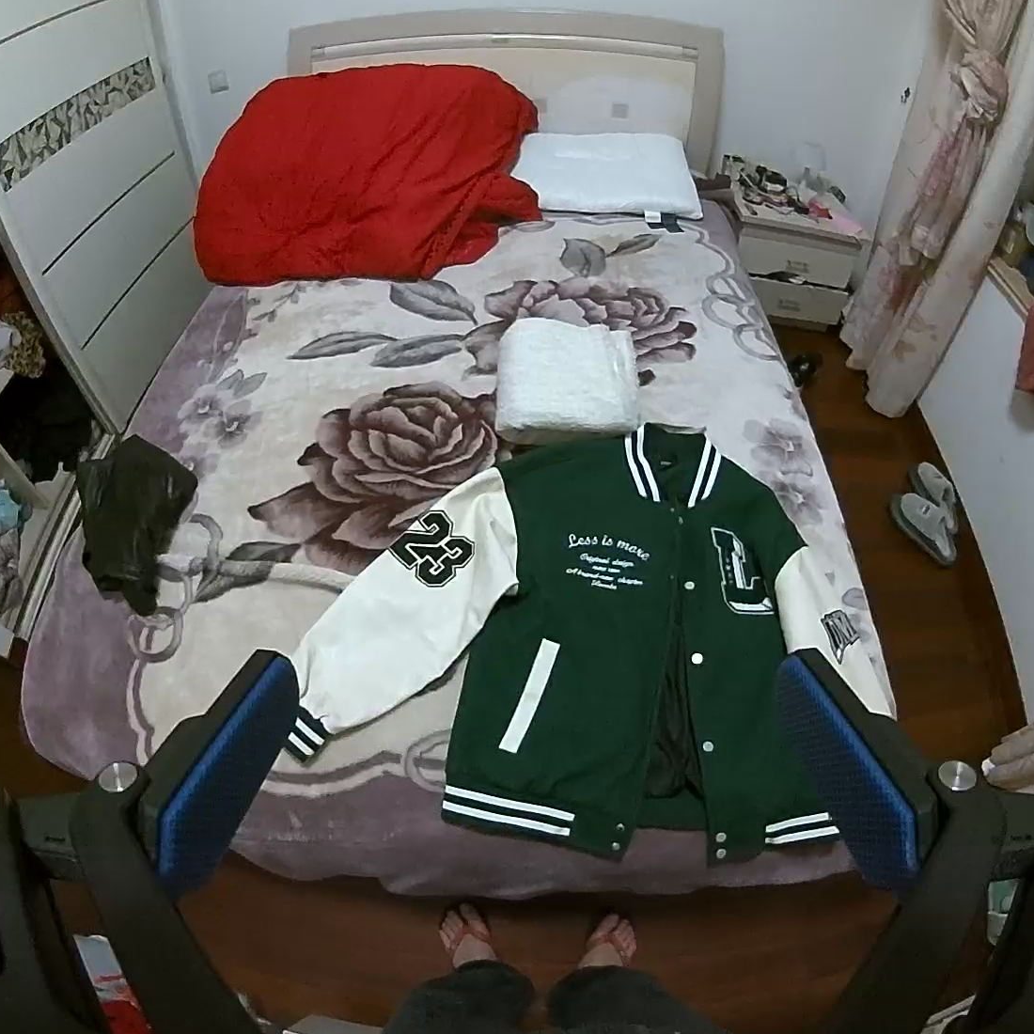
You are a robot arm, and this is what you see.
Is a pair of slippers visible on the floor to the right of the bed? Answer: Yes, a pair of slippers is on the floor to the right of the bed.
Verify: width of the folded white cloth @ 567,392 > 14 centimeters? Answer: Yes
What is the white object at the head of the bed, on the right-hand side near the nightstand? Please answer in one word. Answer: Pillow
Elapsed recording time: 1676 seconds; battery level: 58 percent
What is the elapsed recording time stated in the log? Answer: 1676 seconds
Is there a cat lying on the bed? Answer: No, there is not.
